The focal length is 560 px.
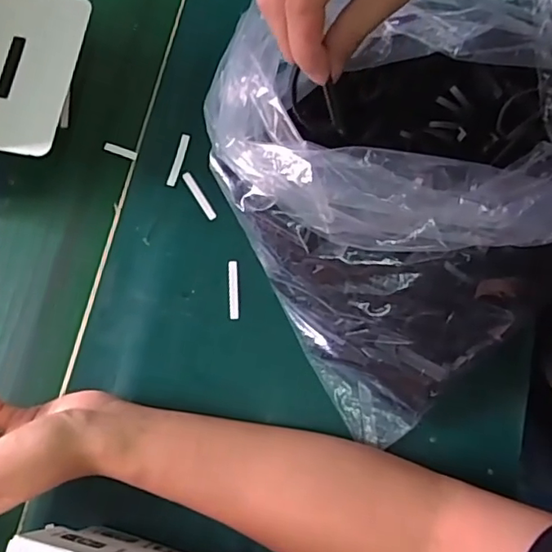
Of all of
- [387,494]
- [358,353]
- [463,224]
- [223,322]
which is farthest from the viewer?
[223,322]

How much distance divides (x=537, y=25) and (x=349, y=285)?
231mm

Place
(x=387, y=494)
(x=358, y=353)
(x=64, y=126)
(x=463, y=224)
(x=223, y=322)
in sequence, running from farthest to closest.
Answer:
(x=64, y=126)
(x=223, y=322)
(x=358, y=353)
(x=387, y=494)
(x=463, y=224)

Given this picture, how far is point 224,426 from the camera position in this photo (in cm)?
38.0

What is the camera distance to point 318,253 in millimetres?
359

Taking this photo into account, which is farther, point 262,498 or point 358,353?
point 358,353

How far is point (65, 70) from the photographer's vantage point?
42.7 cm

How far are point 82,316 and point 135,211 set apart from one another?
0.096 metres

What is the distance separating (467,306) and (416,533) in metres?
0.144

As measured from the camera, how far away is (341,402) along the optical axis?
41.4 centimetres

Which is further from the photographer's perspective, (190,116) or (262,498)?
(190,116)

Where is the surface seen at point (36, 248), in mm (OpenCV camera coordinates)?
(-198, -23, 463)

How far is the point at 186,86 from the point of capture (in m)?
0.466

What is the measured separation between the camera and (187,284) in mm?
442

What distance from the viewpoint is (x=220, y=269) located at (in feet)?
1.457

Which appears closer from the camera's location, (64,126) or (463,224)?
(463,224)

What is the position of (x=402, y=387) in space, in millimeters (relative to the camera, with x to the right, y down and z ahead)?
(88, 78, 393)

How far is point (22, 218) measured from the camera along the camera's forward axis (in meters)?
0.465

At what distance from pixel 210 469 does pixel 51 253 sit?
228 millimetres

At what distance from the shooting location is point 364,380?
0.403m

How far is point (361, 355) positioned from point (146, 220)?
203 millimetres

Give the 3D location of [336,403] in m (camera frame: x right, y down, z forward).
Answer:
(0.044, 0.095, 0.415)

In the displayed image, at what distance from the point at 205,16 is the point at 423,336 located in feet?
1.043
